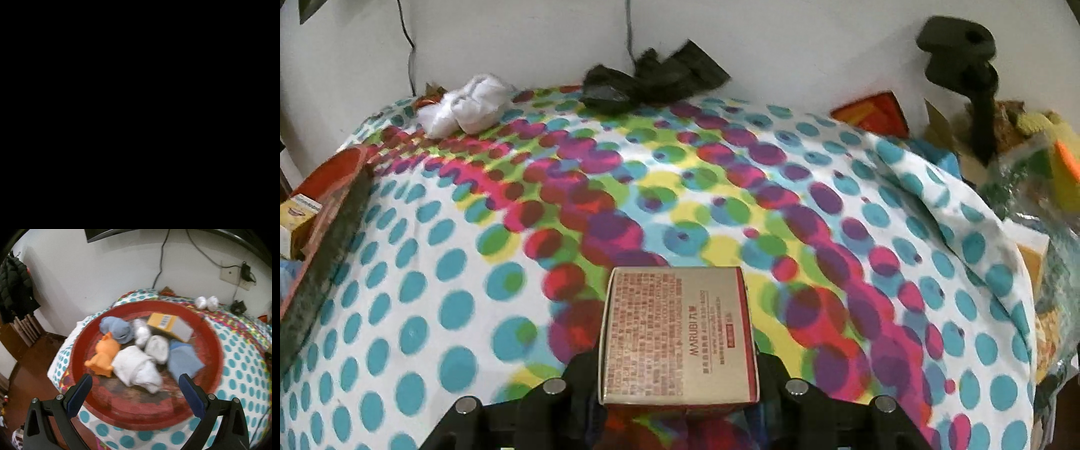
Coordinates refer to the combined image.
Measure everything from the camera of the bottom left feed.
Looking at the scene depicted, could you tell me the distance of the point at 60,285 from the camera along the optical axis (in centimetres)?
55.2

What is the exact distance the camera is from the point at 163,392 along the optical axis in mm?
158

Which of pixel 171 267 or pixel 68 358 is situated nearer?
pixel 171 267

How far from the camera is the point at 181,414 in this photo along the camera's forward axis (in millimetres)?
100

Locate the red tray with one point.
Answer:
(216,348)

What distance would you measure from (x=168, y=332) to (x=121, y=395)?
0.132 m

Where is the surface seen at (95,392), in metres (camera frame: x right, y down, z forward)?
(-0.076, 0.090, 0.173)

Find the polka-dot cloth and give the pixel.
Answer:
(241,365)

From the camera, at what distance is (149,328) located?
216 mm

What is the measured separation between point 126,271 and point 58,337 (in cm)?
150.0

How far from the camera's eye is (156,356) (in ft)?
0.530

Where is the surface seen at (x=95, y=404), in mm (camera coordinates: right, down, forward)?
(-66, 100, 144)

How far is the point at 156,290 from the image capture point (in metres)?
0.401

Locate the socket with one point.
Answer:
(229,275)

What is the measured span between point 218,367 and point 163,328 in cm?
12.0

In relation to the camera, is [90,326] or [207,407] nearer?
[207,407]

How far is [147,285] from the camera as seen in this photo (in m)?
0.416

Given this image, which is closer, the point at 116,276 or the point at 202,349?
the point at 202,349

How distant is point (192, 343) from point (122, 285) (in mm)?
418

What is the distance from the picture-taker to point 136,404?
0.495 feet
